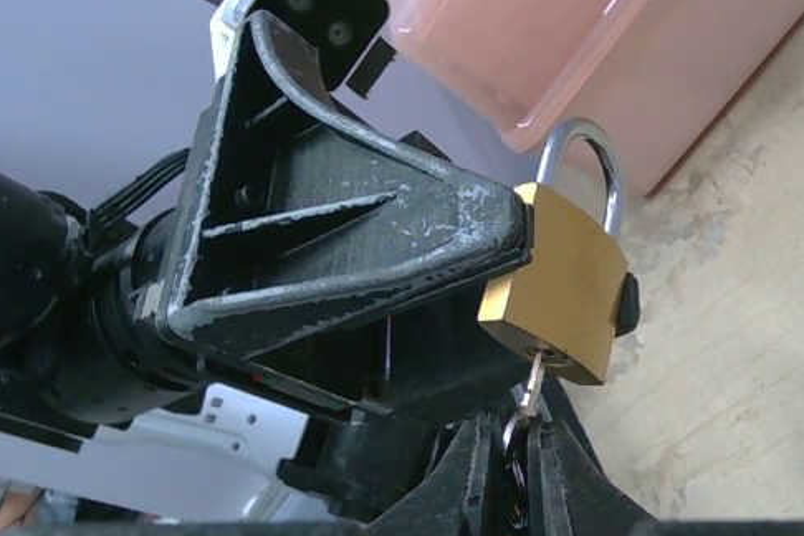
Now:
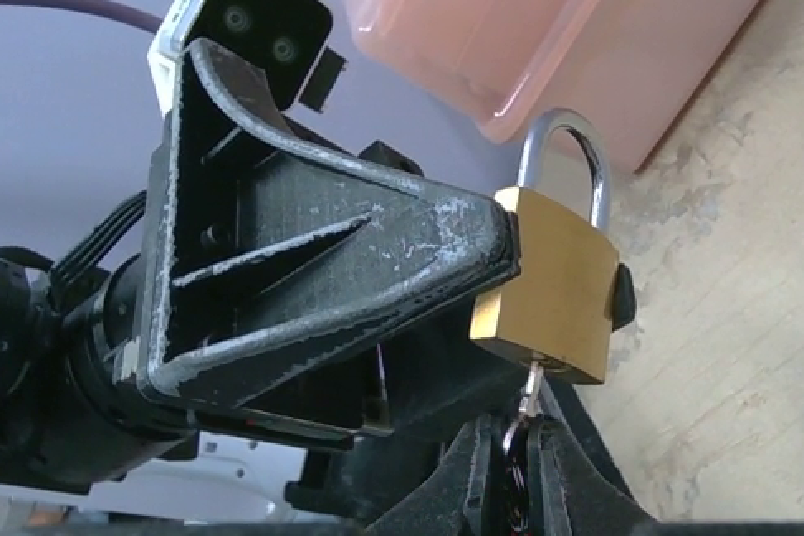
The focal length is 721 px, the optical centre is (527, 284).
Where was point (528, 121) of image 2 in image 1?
[549, 131]
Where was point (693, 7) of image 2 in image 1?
[717, 41]
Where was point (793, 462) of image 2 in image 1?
[781, 475]
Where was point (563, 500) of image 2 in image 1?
on the gripper
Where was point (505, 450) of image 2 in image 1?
on the gripper
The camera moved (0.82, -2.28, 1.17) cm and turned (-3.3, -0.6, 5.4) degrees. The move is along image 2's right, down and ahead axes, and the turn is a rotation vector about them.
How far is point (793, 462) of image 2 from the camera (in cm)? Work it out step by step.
Same point in image 1: (781, 475)
Lens distortion: small
Without the rotation = (781, 475) rotated by (3.3, 0.6, -5.4) degrees = (801, 407)
Parallax in y = 407 - 462 = -55 px
Pixels from centre = 407 - 284 = 123 px
Depth = (focal length * move down - pixels from centre * move ahead) / parallax = (721 * (-2.28) - 123 * 1.17) / (-55) = (-1643.88 - 143.91) / (-55) = -1787.79 / (-55) = 32.5 cm
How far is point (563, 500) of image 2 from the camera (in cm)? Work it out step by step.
Same point in image 1: it moves with the camera, so can't triangulate
Estimated depth ~ 9.2 cm
